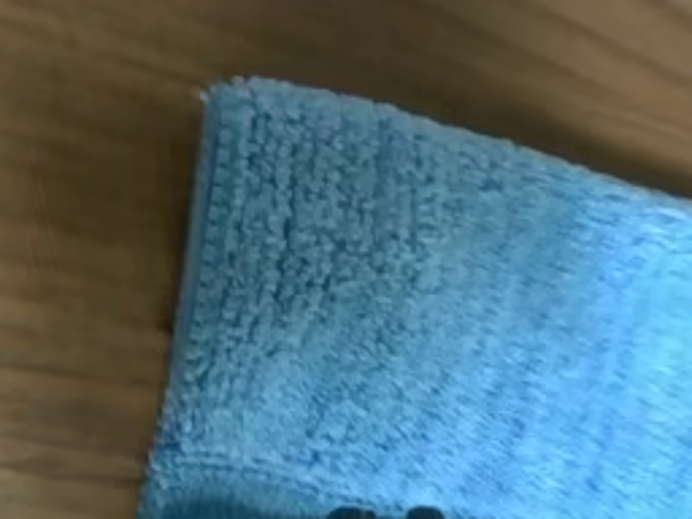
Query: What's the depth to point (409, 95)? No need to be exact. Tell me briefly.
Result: The range from the camera to point (409, 95) is 0.18 m.
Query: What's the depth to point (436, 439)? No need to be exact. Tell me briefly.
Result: The range from the camera to point (436, 439) is 0.17 m.
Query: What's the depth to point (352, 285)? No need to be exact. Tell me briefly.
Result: The range from the camera to point (352, 285) is 0.16 m.
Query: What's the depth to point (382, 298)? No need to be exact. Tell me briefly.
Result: The range from the camera to point (382, 298) is 0.16 m.
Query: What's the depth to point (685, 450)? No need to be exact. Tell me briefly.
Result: The range from the camera to point (685, 450) is 0.20 m.
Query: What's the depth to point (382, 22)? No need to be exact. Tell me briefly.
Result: The range from the camera to point (382, 22) is 0.18 m.
